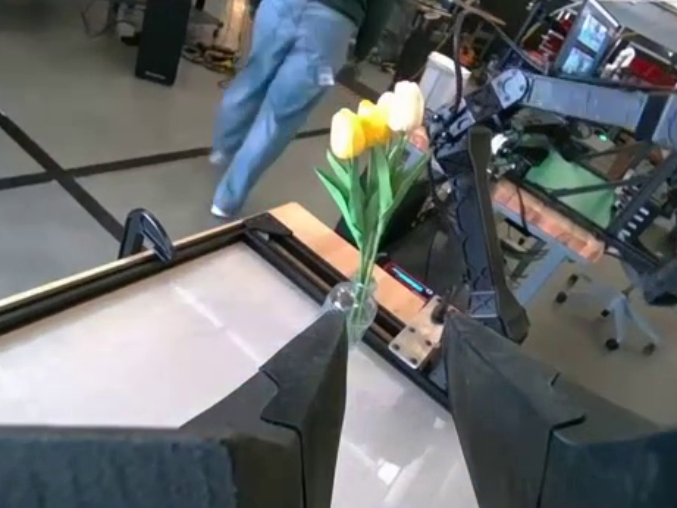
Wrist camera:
What lateral offset separates the leaf at x=335, y=193 from the gripper's fingertips? Left 35 mm.
Please estimate how far the leaf at x=335, y=193 lies ahead of the gripper tips along its pointing axis. 411 mm.
